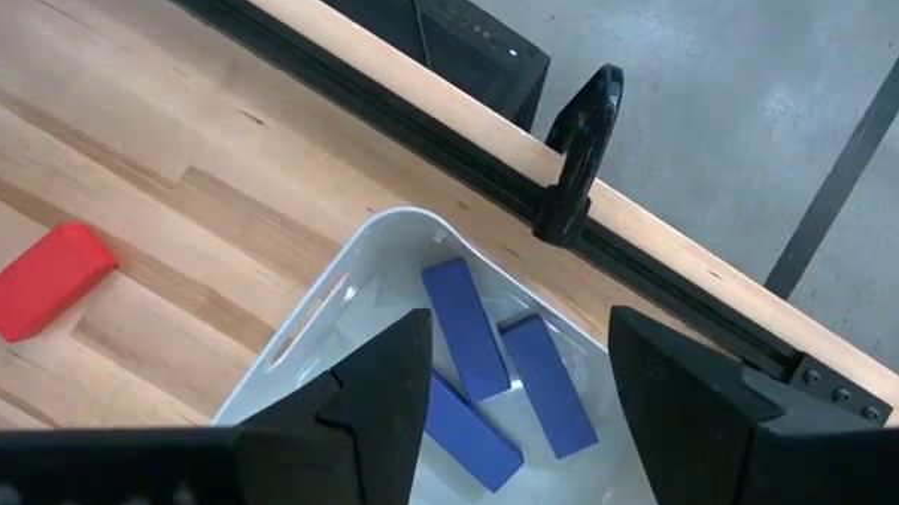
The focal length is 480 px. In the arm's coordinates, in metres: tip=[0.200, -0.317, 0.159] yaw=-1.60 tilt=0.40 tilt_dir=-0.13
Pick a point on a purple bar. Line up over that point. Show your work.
Purple bar: pixel (528, 341)
Spot straight below the gripper: (486, 289)
Gap right in the image ≈ 0.023 m
Gap up in the image ≈ -0.029 m
Image right, in the arm's axes = (cos(yaw), sin(yaw)) = (cos(-1.60), sin(-1.60)) = (-0.029, -1.000)
Image up, in the arm's axes = (-sin(yaw), cos(yaw)) = (1.000, -0.029)
Move = gap right * image right + gap up * image up = 0.023 * (-0.029, -1.000) + (-0.029) * (1.000, -0.029) = (-0.030, -0.022) m
Target = tip + move = (0.200, -0.317) + (-0.030, -0.022) = (0.170, -0.339) m
Length of the move = sqrt((-0.030)^2 + (-0.022)^2) = 0.037 m
Lined up before the move (within 0.02 m)? 0.037 >= 0.02, so no
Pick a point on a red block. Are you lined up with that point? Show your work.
Red block: pixel (69, 259)
Spot straight below the gripper: (486, 289)
Gap right in the image ≈ -0.220 m
Gap up in the image ≈ 0.016 m
Image right, in the arm's axes = (cos(yaw), sin(yaw)) = (cos(-1.60), sin(-1.60)) = (-0.029, -1.000)
Image up, in the arm's axes = (-sin(yaw), cos(yaw)) = (1.000, -0.029)
Move = gap right * image right + gap up * image up = -0.220 * (-0.029, -1.000) + 0.016 * (1.000, -0.029) = (0.022, 0.220) m
Target = tip + move = (0.200, -0.317) + (0.022, 0.220) = (0.222, -0.097) m
Length of the move = sqrt(0.022^2 + 0.220^2) = 0.221 m
Lined up (within 0.02 m)? 0.221 >= 0.02, so no
